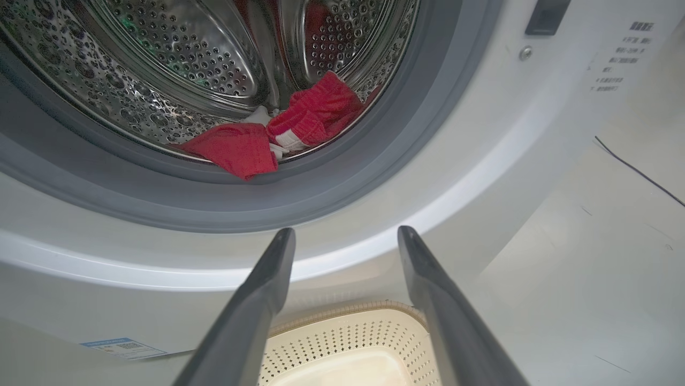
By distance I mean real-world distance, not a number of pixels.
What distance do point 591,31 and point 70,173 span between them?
0.326 metres

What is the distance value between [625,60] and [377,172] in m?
0.161

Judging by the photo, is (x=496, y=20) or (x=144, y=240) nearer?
(x=496, y=20)

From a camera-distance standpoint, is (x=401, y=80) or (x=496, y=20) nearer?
(x=496, y=20)

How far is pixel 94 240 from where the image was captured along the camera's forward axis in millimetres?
202

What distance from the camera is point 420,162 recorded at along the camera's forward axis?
7.99 inches

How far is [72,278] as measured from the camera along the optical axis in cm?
21.3

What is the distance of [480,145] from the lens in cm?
19.6

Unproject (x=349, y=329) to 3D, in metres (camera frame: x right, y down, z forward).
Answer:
(0.009, 0.174, 0.362)

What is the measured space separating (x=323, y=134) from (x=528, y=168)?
17.5cm

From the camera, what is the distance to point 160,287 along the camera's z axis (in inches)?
9.52

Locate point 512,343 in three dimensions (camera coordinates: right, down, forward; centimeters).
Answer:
(31.5, 25.8, 47.3)

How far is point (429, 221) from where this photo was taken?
0.788 ft

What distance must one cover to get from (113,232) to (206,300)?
11.6 cm

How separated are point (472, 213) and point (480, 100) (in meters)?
0.109

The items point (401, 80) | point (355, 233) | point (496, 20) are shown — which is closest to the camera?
point (496, 20)

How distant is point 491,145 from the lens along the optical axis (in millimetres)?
196

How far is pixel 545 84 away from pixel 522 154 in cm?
5.0

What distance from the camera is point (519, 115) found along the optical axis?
0.177m

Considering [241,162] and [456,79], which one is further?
[241,162]

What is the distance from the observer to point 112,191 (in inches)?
7.17

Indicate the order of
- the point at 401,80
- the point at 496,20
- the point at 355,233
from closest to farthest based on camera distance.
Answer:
1. the point at 496,20
2. the point at 401,80
3. the point at 355,233

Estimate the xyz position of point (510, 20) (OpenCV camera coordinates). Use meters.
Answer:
(0.088, -0.097, 0.133)
